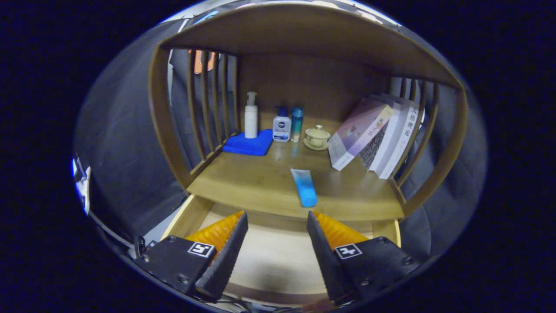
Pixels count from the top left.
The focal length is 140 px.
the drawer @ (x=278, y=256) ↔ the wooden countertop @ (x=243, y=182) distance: 9 in
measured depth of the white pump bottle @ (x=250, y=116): 17 in
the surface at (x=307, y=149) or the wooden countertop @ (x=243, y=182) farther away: The surface at (x=307, y=149)
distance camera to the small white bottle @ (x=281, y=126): 17 in
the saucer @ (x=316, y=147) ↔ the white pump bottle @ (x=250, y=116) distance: 9 in
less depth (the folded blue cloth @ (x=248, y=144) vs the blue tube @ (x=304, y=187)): The blue tube
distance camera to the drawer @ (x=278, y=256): 10 in
